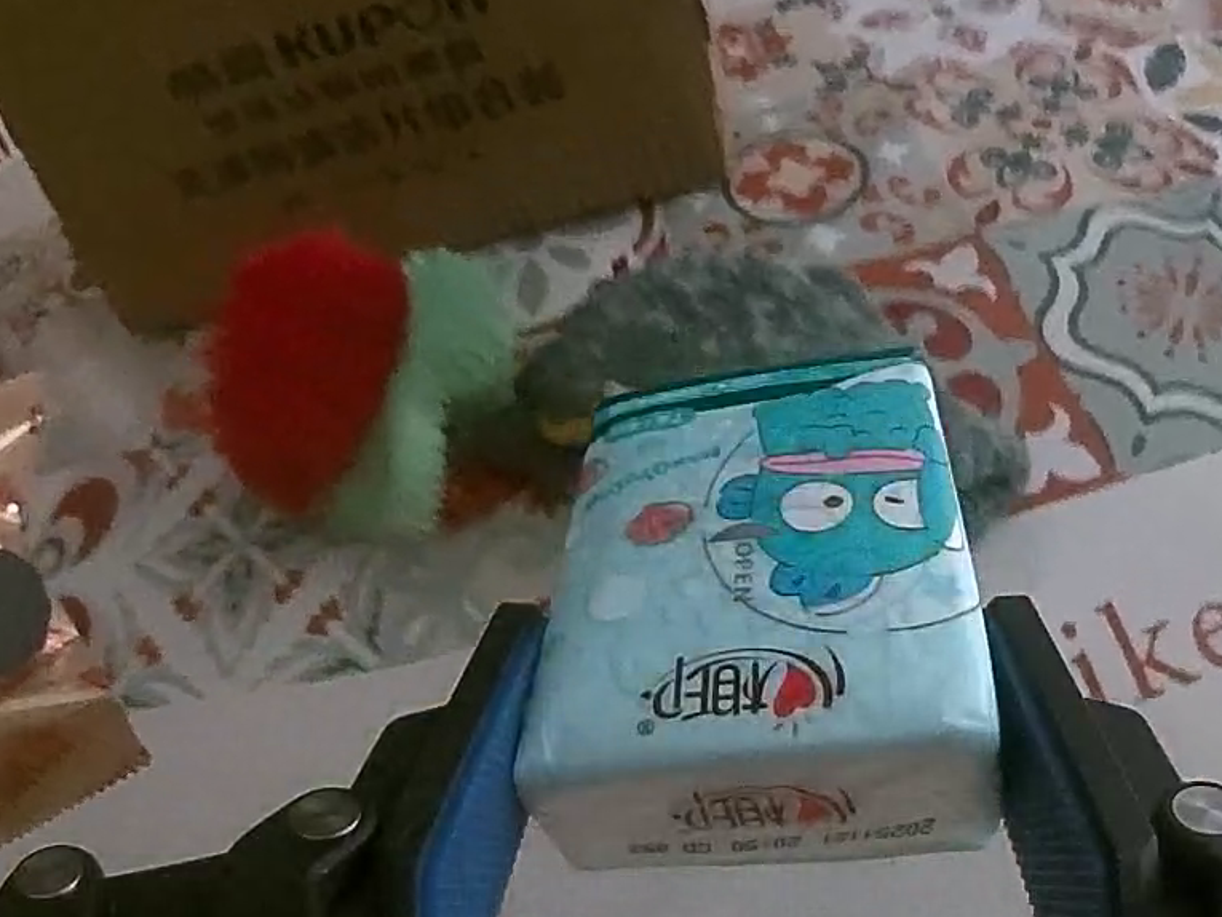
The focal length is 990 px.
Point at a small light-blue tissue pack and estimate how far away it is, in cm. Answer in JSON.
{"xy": [765, 662], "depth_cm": 10.0}
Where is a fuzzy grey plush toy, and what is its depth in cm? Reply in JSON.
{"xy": [686, 315], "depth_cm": 24.2}
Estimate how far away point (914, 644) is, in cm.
9.9
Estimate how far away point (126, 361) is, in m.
0.318
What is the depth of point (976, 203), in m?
0.312
